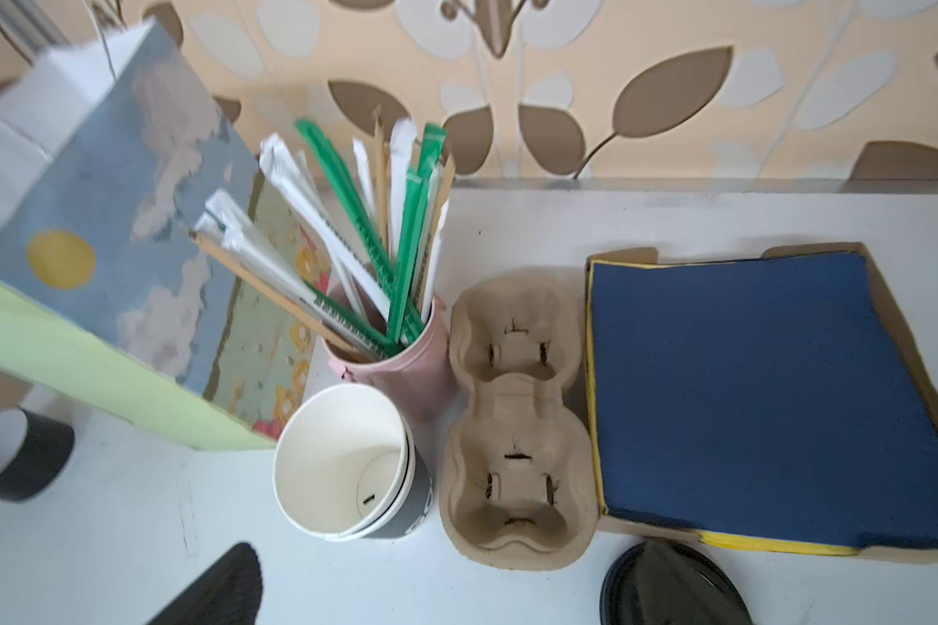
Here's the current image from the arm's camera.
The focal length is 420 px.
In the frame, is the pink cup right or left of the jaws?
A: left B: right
A: left

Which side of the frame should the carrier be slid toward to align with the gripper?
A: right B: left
B: left

